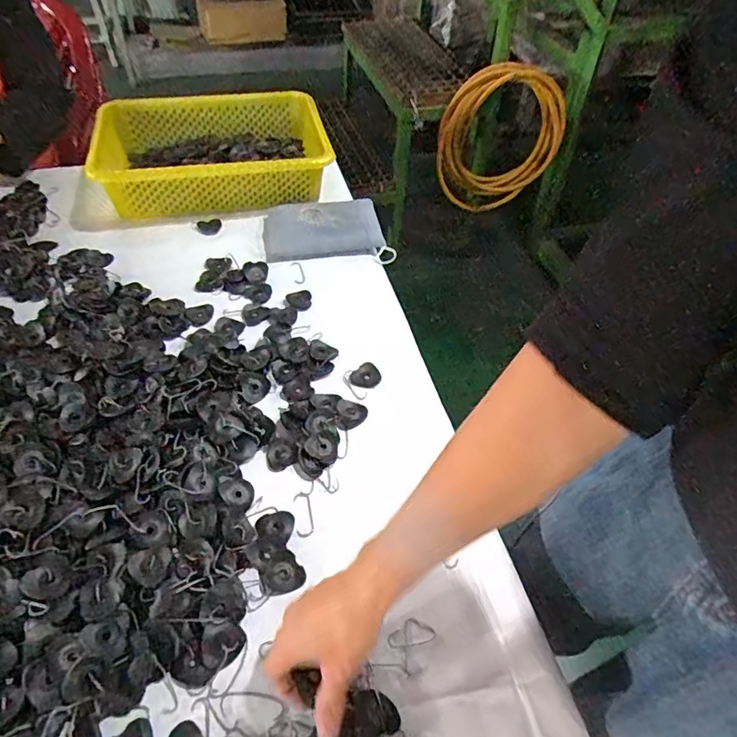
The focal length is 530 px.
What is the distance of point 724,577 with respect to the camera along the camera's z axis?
1.026ft

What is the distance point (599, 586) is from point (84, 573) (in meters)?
0.432

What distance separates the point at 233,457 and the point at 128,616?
0.167 metres

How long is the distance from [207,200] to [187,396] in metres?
0.388

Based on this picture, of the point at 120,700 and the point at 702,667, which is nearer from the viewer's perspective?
the point at 702,667

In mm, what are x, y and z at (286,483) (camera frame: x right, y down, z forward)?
(-82, 116, 538)

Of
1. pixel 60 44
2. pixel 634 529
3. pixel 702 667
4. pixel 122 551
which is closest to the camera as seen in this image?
pixel 702 667

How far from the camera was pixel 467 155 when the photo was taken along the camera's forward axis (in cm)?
152.1

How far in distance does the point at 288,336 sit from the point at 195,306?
13.6 cm

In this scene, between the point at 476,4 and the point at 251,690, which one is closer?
the point at 251,690

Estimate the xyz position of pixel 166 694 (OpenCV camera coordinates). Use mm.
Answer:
(-155, 251, 412)

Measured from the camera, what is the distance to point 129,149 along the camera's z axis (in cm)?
91.1

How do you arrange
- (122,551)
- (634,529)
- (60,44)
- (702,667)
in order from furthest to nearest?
(60,44), (122,551), (634,529), (702,667)

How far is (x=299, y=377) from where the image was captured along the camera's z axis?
62.7cm

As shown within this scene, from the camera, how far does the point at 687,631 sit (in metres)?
0.351

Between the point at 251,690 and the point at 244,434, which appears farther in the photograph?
the point at 244,434

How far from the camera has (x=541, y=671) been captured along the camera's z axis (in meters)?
0.433

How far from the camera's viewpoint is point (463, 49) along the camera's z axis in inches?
90.51

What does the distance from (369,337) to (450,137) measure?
101.3cm

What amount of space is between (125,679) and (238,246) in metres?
0.576

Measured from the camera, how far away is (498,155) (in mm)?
1569

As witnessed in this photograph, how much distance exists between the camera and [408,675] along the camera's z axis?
429 mm

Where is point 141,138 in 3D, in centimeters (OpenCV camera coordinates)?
(-38.7, -39.3, 91.3)
